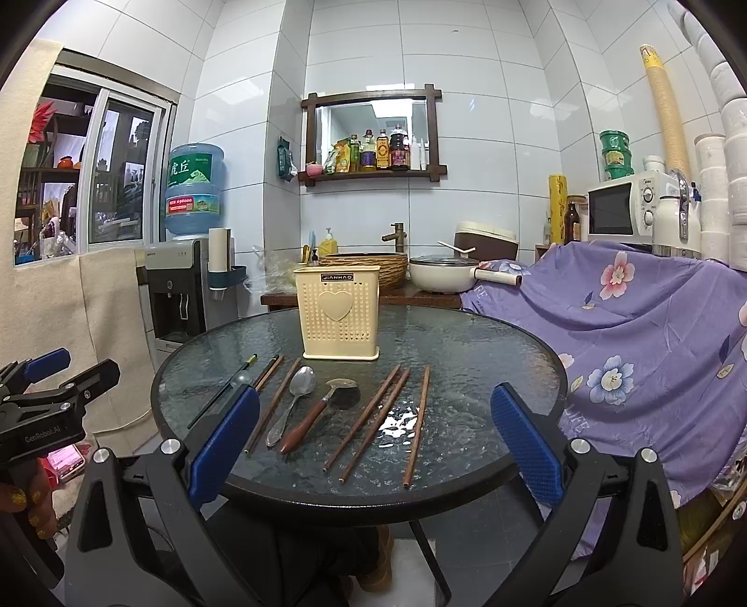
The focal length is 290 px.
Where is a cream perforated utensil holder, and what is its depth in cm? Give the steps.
Pixel: (338, 300)
Edges: (337, 266), (337, 359)
Span in the image = 359 - 266 = 93 px
Real span ~ 16.1 cm
Depth = focal length * real span / span in the image = 290 * 16.1 / 93 = 50.2 cm
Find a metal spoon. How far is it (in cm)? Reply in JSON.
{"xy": [304, 380], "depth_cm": 37.9}
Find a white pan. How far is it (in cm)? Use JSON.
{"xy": [439, 275], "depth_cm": 103.1}
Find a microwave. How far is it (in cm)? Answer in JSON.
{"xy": [613, 214], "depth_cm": 76.7}
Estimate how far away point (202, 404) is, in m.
0.325
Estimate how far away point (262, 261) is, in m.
1.166
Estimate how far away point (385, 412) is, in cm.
32.4
